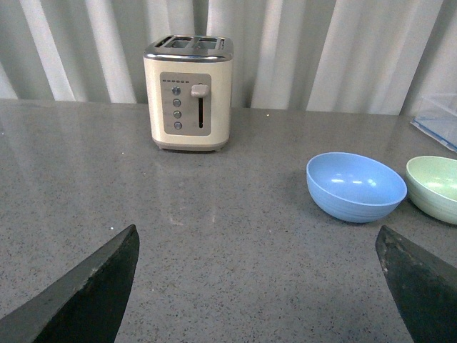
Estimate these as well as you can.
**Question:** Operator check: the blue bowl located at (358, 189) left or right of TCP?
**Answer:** Right.

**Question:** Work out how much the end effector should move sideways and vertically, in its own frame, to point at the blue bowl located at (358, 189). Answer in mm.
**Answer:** Right 194 millimetres / down 170 millimetres.

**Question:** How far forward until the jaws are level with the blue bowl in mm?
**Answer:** 294 millimetres.

